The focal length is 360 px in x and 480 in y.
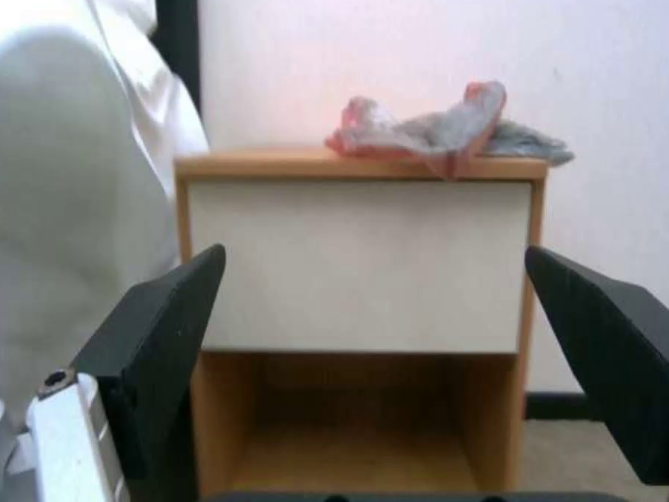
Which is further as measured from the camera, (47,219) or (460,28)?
(460,28)

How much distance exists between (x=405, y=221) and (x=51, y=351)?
0.304m

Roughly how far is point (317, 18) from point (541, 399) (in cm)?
73.4

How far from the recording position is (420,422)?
26.20 inches

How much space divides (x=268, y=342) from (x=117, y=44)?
0.333 metres

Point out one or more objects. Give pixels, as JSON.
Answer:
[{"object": "garbage bag", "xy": [422, 132]}]

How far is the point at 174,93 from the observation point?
56.8 centimetres

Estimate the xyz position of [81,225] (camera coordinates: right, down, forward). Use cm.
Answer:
(-15.0, -1.1, 21.6)

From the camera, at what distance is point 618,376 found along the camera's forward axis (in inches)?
3.27

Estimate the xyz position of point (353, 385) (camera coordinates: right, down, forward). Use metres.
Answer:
(0.039, 0.210, 0.758)

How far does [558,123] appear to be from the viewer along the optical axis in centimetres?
66.1

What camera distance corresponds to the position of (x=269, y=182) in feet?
1.234

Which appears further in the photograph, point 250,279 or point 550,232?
point 550,232

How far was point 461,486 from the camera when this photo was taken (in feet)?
1.788

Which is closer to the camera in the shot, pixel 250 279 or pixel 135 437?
pixel 135 437

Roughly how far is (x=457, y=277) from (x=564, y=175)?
1.455 feet

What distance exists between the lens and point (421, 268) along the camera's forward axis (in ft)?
1.268

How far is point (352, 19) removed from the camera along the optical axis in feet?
2.148
